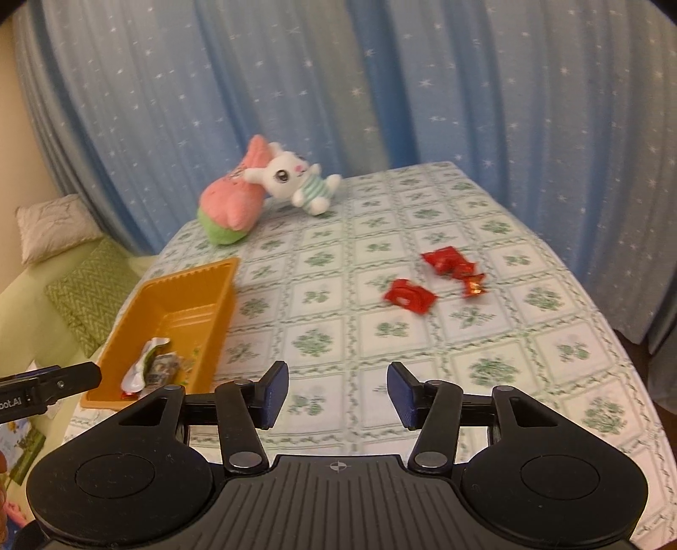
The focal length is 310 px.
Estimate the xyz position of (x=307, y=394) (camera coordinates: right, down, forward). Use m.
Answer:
(-0.032, 0.112, 0.337)

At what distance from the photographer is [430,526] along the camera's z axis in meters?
0.039

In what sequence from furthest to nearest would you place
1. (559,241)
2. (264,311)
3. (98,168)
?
(98,168), (559,241), (264,311)

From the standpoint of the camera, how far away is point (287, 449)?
11.39 inches

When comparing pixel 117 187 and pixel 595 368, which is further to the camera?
pixel 117 187

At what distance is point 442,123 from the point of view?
727mm

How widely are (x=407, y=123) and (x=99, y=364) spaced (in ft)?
2.915

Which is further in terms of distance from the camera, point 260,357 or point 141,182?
point 141,182

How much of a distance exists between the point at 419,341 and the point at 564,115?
748mm

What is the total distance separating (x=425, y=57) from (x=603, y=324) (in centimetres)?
72.0

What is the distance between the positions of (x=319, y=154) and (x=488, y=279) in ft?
2.208

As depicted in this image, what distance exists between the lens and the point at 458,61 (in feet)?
1.950

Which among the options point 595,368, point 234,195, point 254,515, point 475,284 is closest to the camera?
point 254,515

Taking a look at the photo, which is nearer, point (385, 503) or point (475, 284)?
point (385, 503)

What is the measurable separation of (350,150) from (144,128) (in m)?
0.809

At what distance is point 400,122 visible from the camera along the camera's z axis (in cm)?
76.9

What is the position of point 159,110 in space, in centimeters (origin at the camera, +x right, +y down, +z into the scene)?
(-62.1, -63.9, 84.4)

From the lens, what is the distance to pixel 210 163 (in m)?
0.963

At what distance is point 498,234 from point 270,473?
509mm

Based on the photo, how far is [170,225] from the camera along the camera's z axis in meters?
1.248

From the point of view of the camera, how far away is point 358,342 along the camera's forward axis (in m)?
0.376

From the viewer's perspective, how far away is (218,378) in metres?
0.385

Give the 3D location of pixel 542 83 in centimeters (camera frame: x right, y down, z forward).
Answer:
(52.7, -53.9, 55.0)
